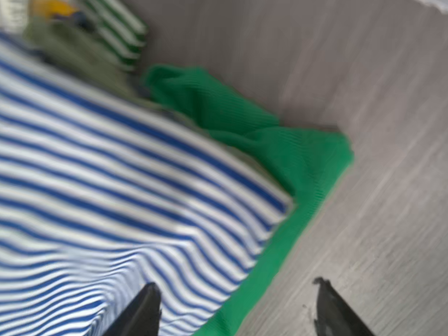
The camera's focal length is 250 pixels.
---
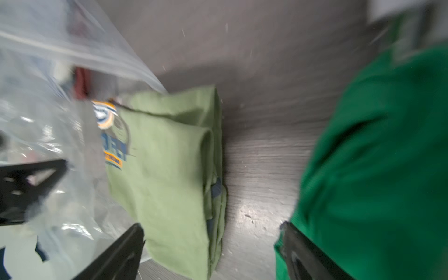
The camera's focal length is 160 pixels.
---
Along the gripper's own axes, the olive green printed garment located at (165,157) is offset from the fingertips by 4.6 centimetres left, 1.6 centimetres up and 4.9 centimetres forward.
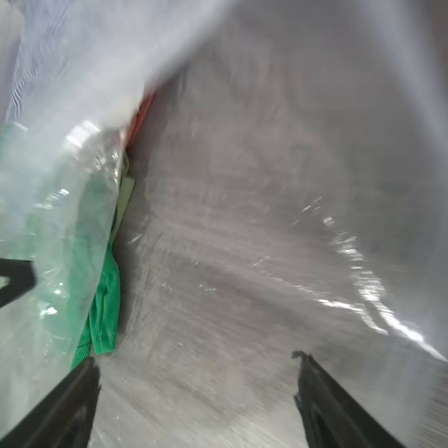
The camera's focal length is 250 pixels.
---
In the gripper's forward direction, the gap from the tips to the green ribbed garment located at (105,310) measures 12.5 centimetres.
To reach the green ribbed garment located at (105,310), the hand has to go left.
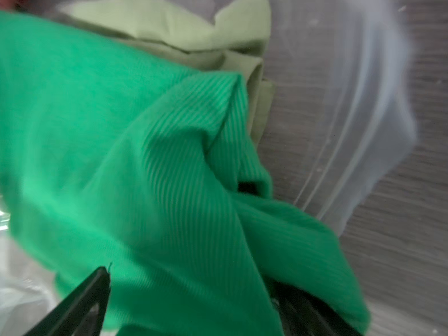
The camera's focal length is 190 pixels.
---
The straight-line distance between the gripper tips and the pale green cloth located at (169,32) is 11.4 centimetres.
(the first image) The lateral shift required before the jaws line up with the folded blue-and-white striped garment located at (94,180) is 7.3 centimetres left.
